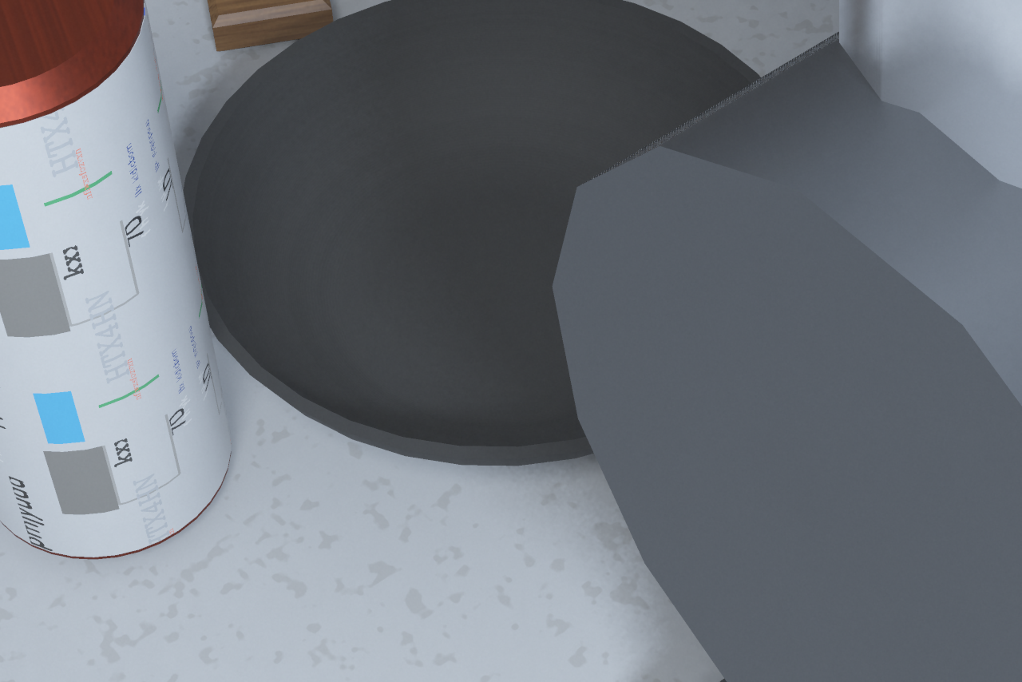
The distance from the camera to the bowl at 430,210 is 20.3 in.
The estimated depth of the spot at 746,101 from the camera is 8.6 in.
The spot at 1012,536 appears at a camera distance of 7.8 in.
